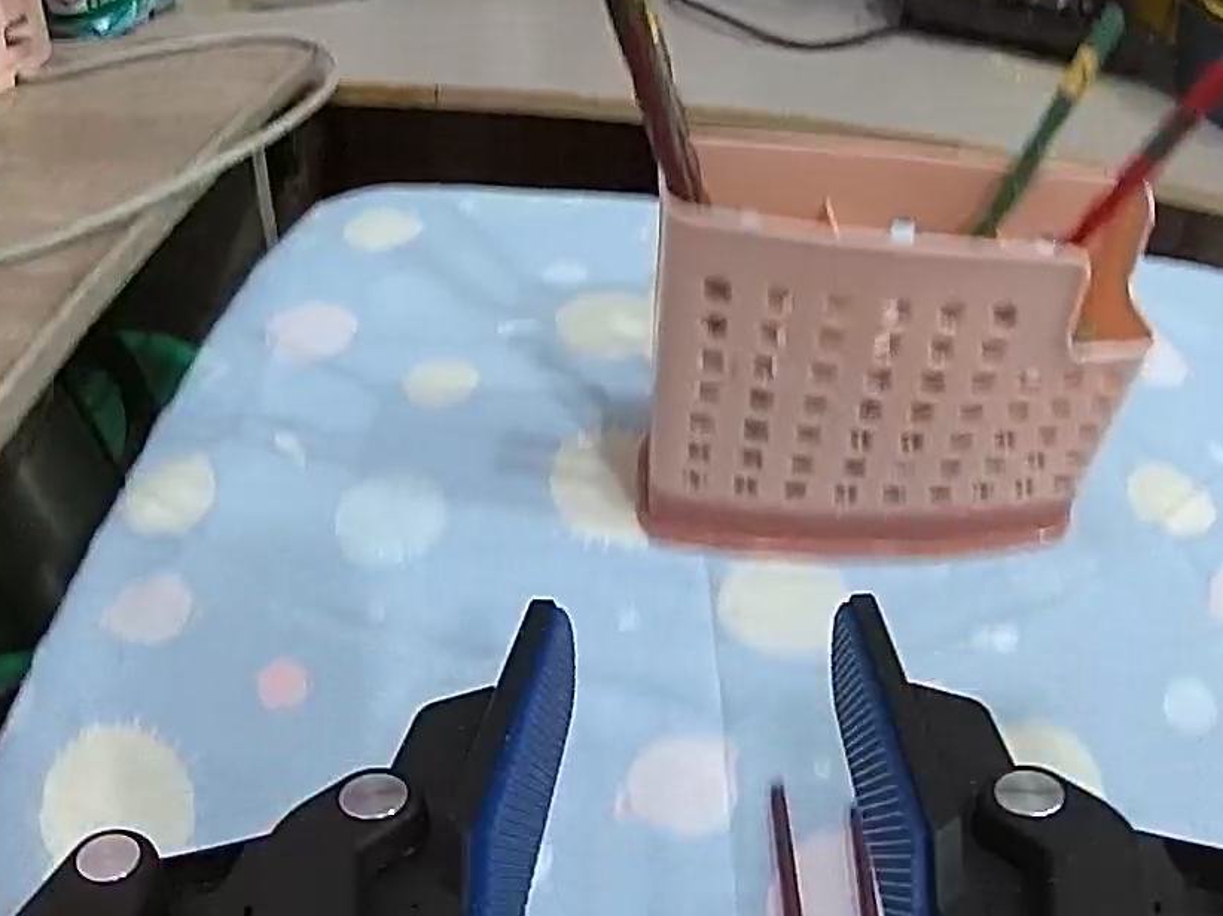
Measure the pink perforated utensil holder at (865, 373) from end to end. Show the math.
Actual size: about 15.9 cm
Opposite edges: (884, 554), (916, 146)
Size in pixels = sqrt((916 - 884)^2 + (554 - 146)^2) = 409 px
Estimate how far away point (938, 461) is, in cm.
33.0
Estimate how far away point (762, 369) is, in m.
0.305
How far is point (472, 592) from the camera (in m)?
0.328
